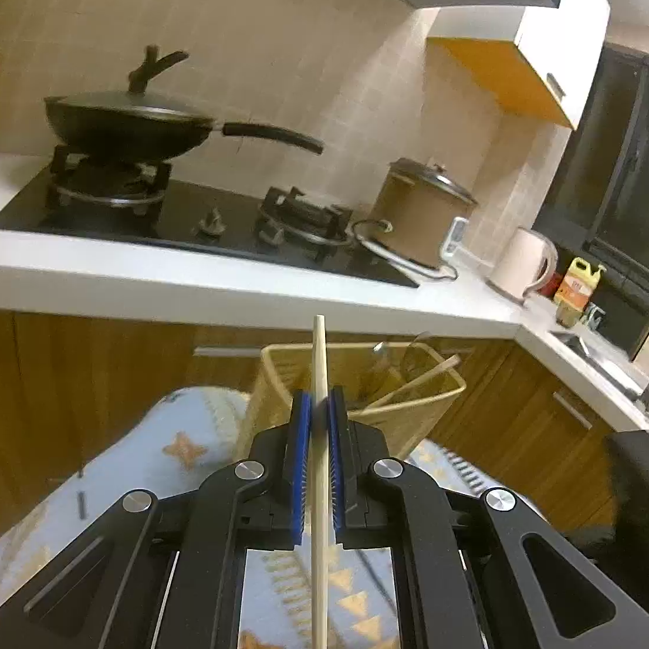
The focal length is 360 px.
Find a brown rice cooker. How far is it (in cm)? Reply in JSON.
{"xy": [420, 201], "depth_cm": 85.3}
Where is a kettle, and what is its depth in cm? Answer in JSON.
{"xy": [524, 267], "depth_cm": 104.0}
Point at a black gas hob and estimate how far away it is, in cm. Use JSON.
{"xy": [139, 206], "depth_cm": 50.4}
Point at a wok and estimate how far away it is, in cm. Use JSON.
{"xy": [137, 124], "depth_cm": 40.2}
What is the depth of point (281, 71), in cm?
79.8
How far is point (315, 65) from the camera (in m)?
0.82
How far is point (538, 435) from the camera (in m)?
0.80
